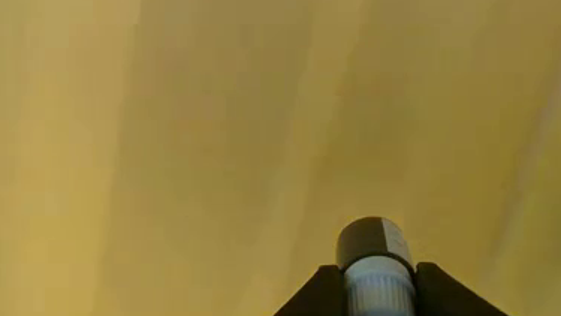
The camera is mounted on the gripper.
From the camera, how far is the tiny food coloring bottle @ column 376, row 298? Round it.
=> Roughly 9 centimeters.
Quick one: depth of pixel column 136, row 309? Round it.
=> Roughly 18 centimeters.
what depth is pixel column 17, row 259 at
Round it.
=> Roughly 17 centimeters.
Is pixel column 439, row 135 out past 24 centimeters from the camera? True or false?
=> False.
